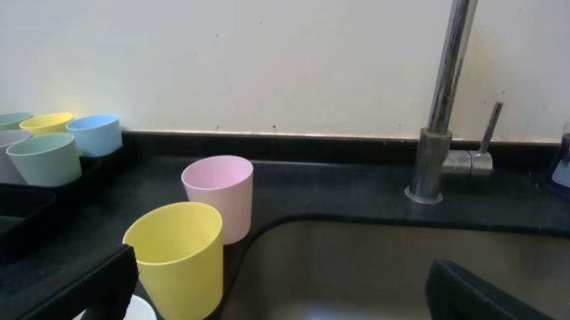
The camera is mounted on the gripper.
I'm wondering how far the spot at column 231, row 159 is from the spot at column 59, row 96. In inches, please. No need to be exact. 16 in
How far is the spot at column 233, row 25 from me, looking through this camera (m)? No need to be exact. 0.45 m
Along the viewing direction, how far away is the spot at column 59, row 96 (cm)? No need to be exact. 54 cm
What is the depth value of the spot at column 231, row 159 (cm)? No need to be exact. 35 cm
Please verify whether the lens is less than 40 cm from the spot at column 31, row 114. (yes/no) no
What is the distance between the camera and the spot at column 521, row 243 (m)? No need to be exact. 0.37 m
